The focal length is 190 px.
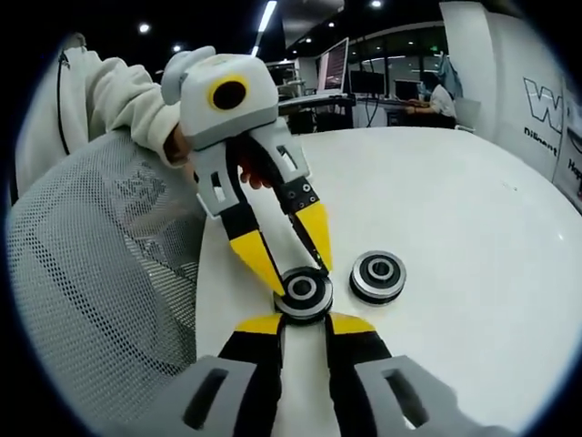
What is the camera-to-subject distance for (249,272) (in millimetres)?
165

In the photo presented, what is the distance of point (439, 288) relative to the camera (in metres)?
0.123

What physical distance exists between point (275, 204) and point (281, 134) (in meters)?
0.117

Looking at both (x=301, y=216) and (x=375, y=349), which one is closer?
(x=375, y=349)

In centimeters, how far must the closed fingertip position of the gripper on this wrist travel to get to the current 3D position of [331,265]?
3.8

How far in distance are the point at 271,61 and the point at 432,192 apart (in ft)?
14.476

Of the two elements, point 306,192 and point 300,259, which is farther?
point 300,259

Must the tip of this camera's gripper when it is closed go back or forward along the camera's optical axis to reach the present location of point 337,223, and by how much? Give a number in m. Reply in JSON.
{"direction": "forward", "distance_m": 0.078}

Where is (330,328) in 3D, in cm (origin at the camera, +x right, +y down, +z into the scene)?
(1.6, 5.3, 8.8)

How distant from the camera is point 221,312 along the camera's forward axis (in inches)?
5.29

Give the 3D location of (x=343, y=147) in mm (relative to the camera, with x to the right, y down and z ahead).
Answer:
(102, -175, 411)

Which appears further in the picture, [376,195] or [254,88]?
[376,195]

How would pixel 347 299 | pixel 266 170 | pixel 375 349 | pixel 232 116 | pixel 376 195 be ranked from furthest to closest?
pixel 376 195 → pixel 266 170 → pixel 347 299 → pixel 232 116 → pixel 375 349

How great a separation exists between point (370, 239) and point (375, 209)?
53mm

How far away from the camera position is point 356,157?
351mm

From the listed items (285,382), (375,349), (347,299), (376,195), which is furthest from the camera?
(376,195)

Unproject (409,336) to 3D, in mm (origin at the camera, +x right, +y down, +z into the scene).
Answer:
(76, 77, 100)

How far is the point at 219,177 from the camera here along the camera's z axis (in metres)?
0.127

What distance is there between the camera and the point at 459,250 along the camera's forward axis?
14.6 cm

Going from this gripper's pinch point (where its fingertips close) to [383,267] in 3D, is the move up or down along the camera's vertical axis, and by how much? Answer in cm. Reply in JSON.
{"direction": "up", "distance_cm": 3.0}

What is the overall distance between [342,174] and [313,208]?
19.0cm

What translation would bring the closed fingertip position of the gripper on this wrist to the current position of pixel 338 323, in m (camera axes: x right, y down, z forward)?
(0.017, -0.010, -0.036)

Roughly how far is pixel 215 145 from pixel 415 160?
369mm

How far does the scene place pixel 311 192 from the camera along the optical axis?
0.442 feet

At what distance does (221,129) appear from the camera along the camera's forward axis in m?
0.118

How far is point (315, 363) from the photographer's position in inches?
3.89

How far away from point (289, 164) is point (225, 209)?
5.8 cm
